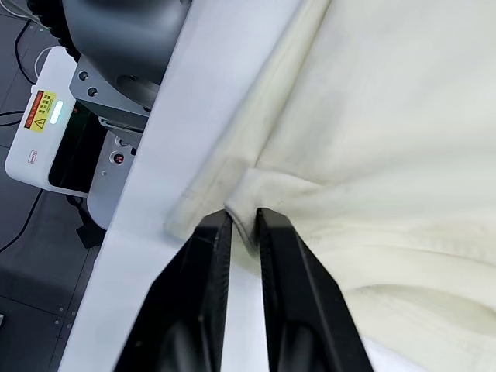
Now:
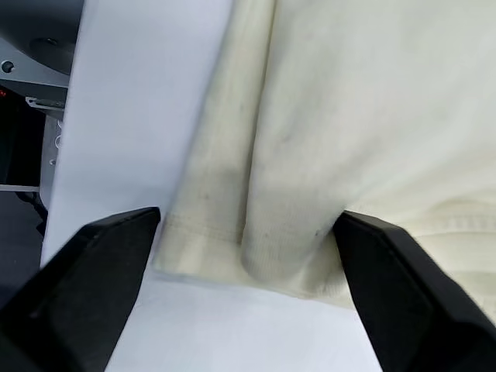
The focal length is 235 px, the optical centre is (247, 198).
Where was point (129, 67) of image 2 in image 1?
[196, 106]
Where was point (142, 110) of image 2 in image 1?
[201, 139]
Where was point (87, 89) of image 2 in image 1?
[163, 120]
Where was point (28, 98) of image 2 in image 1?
[100, 118]
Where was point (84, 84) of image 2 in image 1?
[161, 116]
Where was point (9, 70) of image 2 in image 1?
[92, 95]
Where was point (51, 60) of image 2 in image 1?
[130, 92]
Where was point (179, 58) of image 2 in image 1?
[234, 103]
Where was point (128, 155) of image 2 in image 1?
[184, 172]
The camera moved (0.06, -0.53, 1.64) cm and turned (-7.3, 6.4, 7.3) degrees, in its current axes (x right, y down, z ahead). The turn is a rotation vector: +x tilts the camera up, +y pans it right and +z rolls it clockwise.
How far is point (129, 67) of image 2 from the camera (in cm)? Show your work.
Match in image 1: (196, 106)
Lens distortion: small
With the camera's turn undone = (196, 106) rotated by (7.3, -6.4, -7.3) degrees = (149, 75)
Shift in x = 149 - 129 = 20 px
Pixels from centre = 149 - 247 = -98 px
Depth = (focal length · move right - pixels from centre · move ahead) / shift = (235 · 0.06 - (-98) · 1.64) / 20 = (14.1 - (-160.72)) / 20 = 174.82 / 20 = 8.7 cm
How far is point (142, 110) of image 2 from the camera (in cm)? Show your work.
Match in image 1: (201, 139)
Lens distortion: small
With the camera's turn undone = (201, 139) rotated by (7.3, -6.4, -7.3) degrees = (161, 112)
Shift in x = 161 - 142 = 19 px
Pixels from centre = 161 - 247 = -86 px
Depth = (focal length · move right - pixels from centre · move ahead) / shift = (235 · 0.06 - (-86) · 1.64) / 19 = (14.1 - (-141.04)) / 19 = 155.14 / 19 = 8.2 cm
